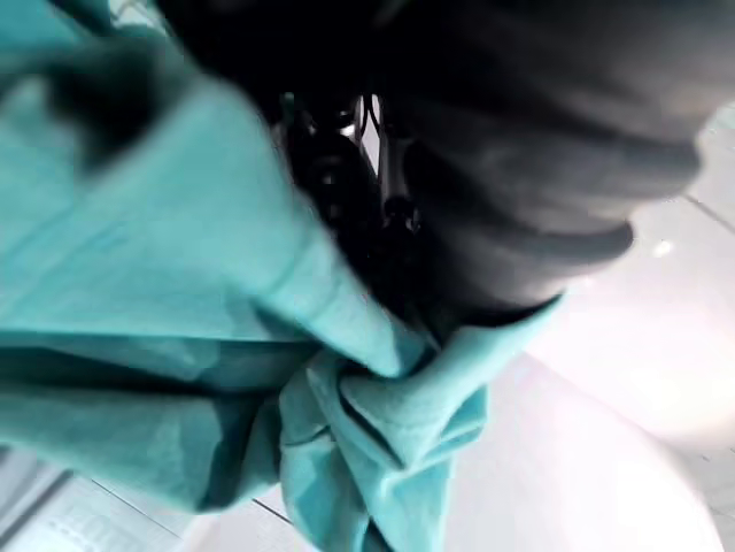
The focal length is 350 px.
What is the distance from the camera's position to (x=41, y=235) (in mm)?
47

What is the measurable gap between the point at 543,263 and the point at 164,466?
0.306ft

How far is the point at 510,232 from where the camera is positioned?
60mm

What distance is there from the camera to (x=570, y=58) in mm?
44

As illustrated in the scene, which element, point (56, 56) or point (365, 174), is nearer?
point (56, 56)

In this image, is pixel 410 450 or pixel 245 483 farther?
pixel 245 483

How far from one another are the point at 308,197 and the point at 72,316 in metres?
0.059

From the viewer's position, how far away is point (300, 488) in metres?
0.081

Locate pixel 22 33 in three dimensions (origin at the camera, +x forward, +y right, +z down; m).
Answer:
(0.067, -0.071, -0.051)

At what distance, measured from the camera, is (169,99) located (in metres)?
0.044

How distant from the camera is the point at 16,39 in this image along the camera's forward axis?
0.060 m

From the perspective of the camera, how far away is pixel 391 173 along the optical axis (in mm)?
90

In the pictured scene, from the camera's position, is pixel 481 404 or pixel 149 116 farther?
pixel 481 404

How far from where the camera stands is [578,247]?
62mm

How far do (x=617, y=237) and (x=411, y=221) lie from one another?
0.043m

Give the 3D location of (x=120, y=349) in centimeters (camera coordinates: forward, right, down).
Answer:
(7.6, -5.6, 1.4)

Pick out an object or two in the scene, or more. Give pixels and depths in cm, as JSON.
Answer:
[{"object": "cloth", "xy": [173, 289], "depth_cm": 6.0}]
